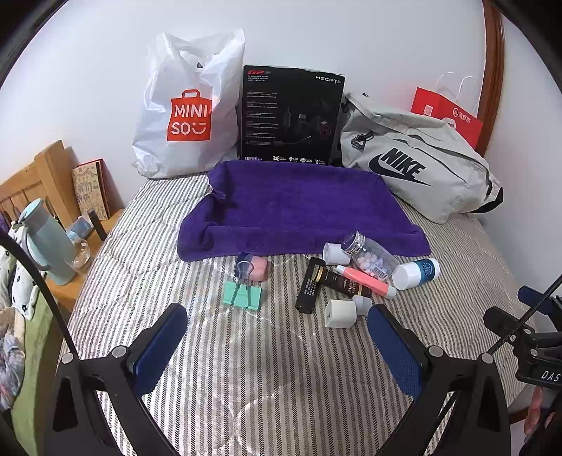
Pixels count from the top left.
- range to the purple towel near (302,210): 359 millimeters
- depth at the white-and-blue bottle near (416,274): 244 millimeters
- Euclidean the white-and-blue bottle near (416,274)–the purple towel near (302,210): 208 millimeters
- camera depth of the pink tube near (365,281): 259 millimeters
